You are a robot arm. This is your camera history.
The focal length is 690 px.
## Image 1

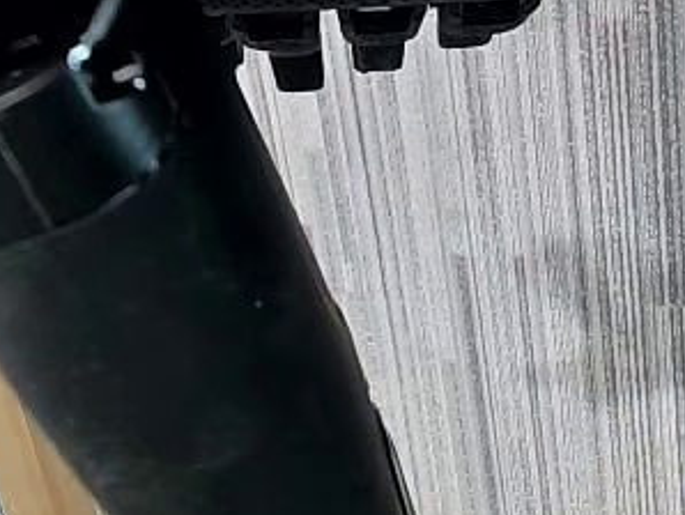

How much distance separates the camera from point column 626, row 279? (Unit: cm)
67.0cm
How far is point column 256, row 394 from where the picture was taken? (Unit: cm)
7.7cm
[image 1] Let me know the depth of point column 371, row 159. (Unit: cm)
80.7cm
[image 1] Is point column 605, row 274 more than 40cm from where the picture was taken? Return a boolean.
true
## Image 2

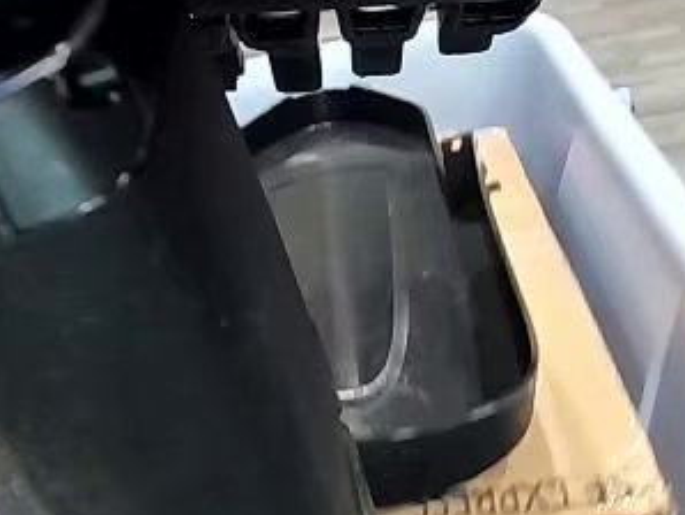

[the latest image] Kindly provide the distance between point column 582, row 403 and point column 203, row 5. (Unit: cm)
23.4cm
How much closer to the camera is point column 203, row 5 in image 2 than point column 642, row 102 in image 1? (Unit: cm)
55.6cm
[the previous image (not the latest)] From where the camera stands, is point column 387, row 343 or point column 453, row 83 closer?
point column 453, row 83
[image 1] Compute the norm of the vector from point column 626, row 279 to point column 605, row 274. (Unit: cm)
1.9cm
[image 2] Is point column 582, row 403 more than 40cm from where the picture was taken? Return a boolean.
false
